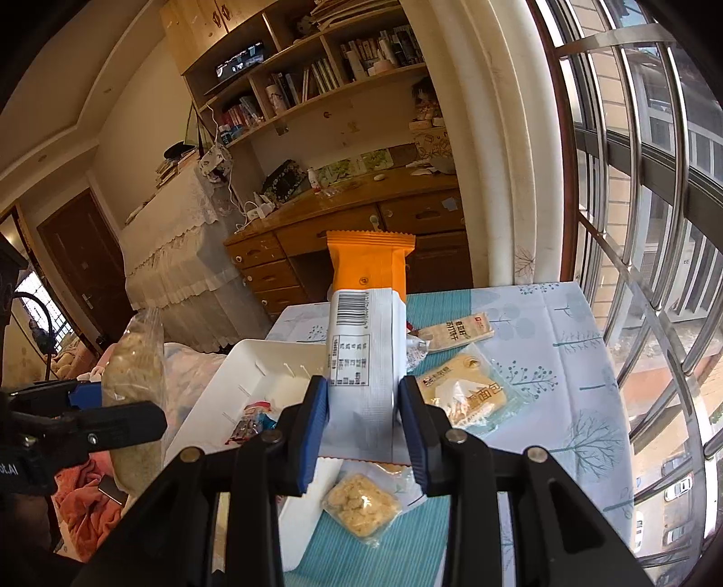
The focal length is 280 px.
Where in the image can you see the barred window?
(655, 226)

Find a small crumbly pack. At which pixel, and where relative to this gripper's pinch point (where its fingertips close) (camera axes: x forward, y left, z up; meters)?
[361, 501], offset (0.120, 0.002, -0.173)

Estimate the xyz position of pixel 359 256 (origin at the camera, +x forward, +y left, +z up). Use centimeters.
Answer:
(14.7, 0.2, 2.9)

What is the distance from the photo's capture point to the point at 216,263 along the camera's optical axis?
1332 millimetres

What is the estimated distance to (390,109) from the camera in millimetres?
1098

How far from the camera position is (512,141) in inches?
11.04

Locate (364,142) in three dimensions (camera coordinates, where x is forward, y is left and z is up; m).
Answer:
(1.256, -0.011, 0.886)

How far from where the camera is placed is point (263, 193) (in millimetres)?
1302

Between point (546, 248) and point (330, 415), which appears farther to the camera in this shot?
point (546, 248)

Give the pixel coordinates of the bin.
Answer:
[261,361]

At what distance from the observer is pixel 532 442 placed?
254 mm

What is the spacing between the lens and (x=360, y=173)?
138.6 cm

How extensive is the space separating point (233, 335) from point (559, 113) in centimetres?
181.5

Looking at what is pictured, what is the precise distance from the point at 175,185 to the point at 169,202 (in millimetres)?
119

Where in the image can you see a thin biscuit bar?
[461, 331]

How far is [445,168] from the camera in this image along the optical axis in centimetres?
90.8

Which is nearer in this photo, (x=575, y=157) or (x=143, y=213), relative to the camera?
(x=575, y=157)

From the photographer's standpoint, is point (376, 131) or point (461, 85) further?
point (376, 131)

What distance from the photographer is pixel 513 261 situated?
0.440 m

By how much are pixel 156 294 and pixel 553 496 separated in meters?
2.178

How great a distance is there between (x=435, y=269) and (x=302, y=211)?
614mm

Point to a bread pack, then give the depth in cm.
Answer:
(466, 393), 30.7 cm
